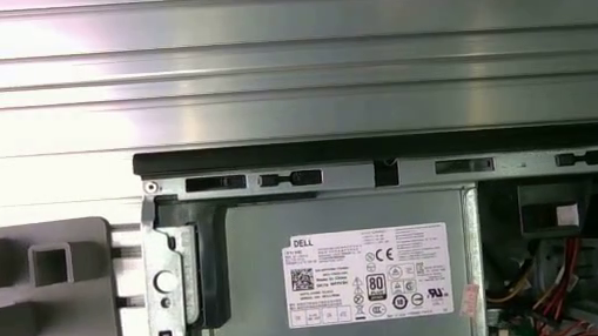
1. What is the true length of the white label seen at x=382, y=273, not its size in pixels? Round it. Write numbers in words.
eight centimetres
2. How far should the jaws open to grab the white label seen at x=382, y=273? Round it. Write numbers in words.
four centimetres
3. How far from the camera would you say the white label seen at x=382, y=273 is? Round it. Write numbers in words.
twenty-two centimetres
